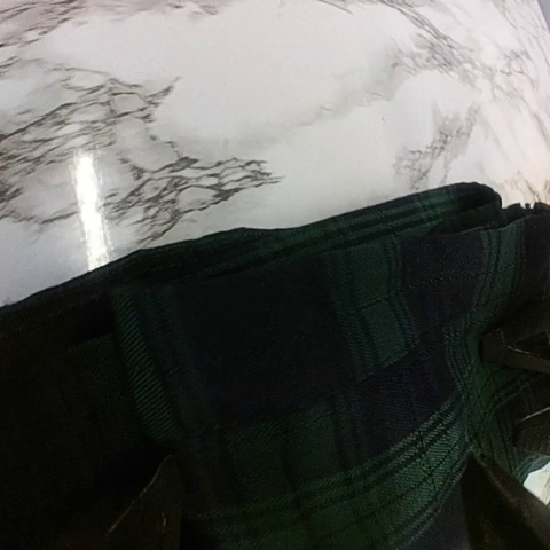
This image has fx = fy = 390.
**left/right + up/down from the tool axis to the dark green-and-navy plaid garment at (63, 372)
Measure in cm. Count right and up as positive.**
[-6.8, 3.0]

